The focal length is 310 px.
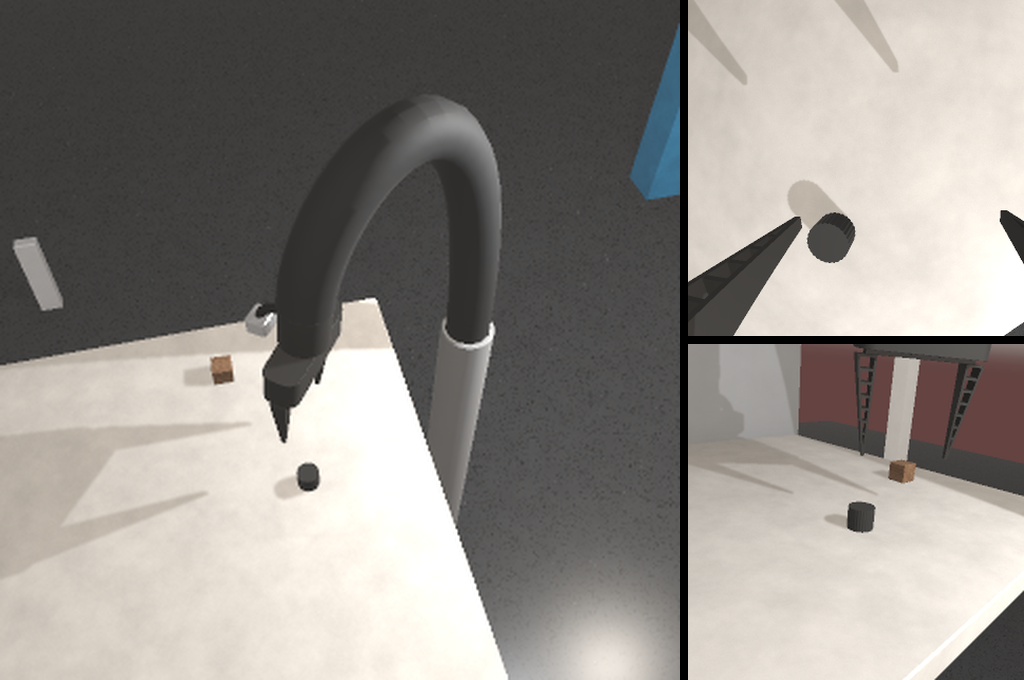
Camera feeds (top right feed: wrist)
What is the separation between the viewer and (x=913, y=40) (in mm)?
221

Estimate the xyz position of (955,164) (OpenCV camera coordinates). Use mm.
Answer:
(78, -2, 229)

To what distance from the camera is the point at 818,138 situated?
24.7 cm

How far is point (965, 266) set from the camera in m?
0.240

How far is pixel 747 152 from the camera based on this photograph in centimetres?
26.2

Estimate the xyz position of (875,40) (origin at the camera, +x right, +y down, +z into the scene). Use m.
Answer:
(0.013, -0.100, 0.226)

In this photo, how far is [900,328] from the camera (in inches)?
10.28

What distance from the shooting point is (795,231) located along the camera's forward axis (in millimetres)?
159

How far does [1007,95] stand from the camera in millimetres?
213

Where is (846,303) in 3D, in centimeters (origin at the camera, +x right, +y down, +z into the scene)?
(-1.2, 12.6, 26.6)

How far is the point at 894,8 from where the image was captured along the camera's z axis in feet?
0.720

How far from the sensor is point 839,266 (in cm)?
26.1
